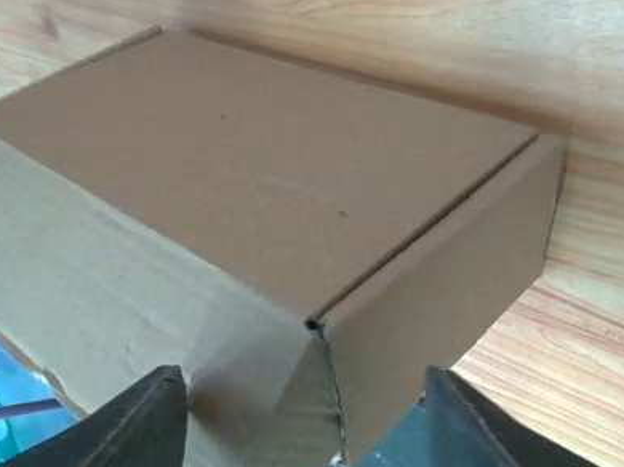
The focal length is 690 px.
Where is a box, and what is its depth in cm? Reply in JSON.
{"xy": [218, 211], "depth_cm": 17.0}
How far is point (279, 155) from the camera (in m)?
0.189
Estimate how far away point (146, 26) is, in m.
0.309
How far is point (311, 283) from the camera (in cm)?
14.6
